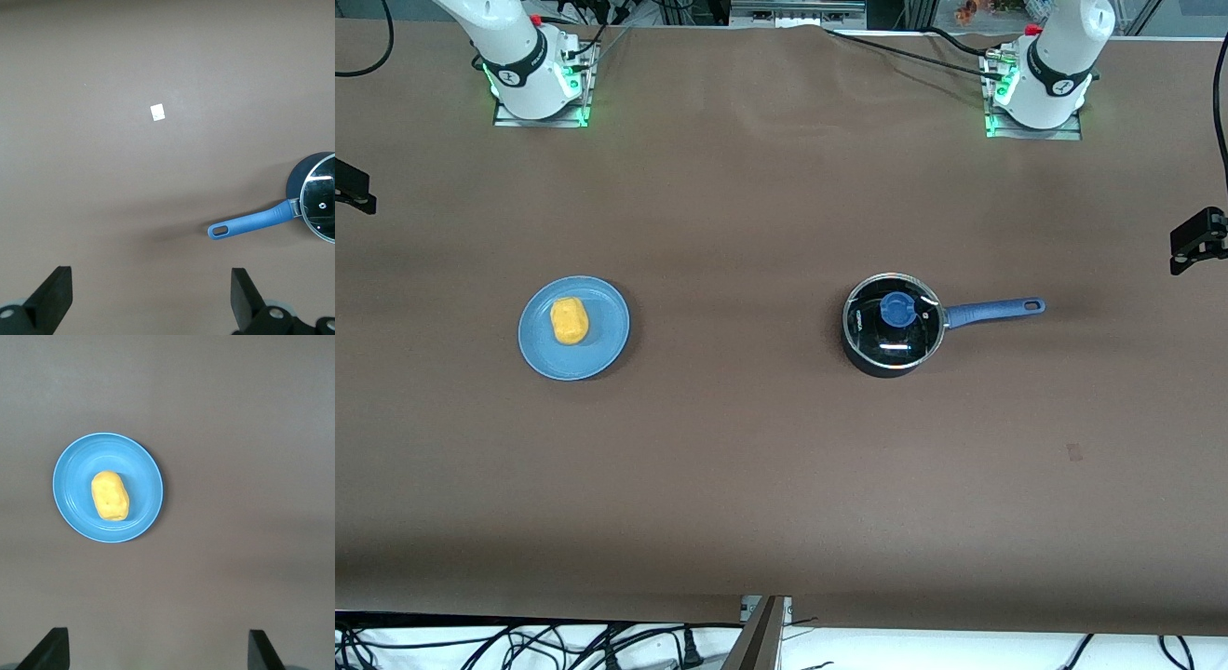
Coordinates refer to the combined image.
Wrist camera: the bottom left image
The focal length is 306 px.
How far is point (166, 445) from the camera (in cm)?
54.5
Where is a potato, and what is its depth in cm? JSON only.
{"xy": [109, 496], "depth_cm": 52.1}
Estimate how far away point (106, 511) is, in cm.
52.9
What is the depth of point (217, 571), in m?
0.609
